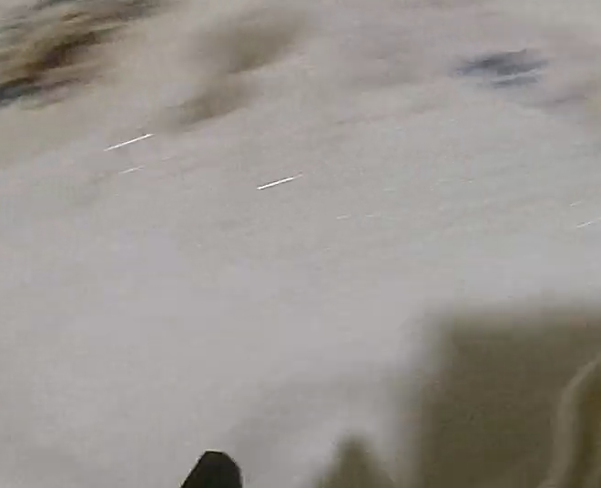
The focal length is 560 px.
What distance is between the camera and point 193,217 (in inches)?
11.50

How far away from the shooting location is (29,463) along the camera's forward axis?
23.6cm

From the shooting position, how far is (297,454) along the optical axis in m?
0.215

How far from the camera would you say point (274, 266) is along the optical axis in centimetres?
26.6

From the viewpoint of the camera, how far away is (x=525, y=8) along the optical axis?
0.345 m

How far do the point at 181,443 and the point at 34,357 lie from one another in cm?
10.4

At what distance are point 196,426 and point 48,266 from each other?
0.138 meters

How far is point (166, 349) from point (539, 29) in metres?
0.302

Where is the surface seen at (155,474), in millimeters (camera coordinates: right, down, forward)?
(-66, 96, 221)

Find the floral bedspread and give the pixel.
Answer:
(137,255)

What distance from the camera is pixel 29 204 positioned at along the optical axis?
0.331 meters

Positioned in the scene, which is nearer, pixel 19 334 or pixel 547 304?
pixel 547 304

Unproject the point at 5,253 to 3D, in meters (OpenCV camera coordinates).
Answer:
(-0.185, 0.001, 0.315)

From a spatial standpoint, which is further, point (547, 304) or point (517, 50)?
point (517, 50)

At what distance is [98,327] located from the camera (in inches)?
10.61

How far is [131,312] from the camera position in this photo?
10.60 inches

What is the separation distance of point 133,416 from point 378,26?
0.285 metres
